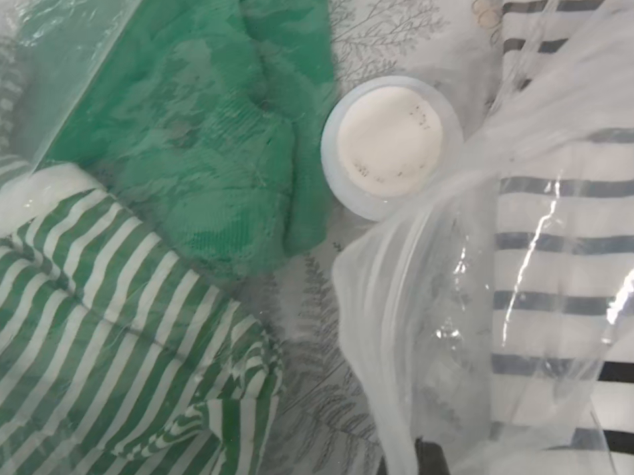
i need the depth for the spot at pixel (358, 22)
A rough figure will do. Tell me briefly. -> Depth: 20 centimeters.
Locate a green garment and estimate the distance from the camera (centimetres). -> (201, 84), 20 centimeters
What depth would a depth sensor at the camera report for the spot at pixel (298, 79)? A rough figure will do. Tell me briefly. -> Looks like 20 centimeters.
